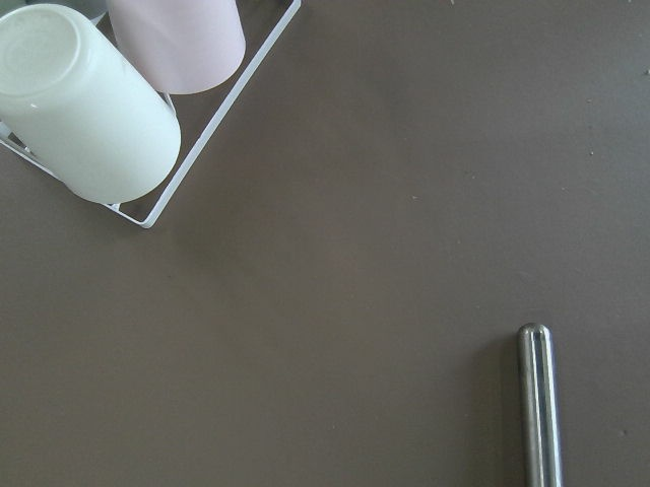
(1) What is the distance between the camera and the point at (16, 470)? Answer in a sentence.
Solution: I'd estimate 0.321 m.
(2) distance from the point at (134, 405) to the point at (381, 186)? Tell me briefly.
Solution: Somewhere around 0.244 m.
(3) Tell me the distance between the camera and the point at (407, 340). Tell me briefly.
Solution: 0.355 m.
(4) Which object, the point at (580, 50) or the point at (213, 85), has more distance to the camera? Tell me briefly.
Solution: The point at (580, 50), by depth.
(5) Using depth, how far is the point at (16, 470) from the point at (213, 85)? Tell me briefly.
Solution: Just about 0.291 m.
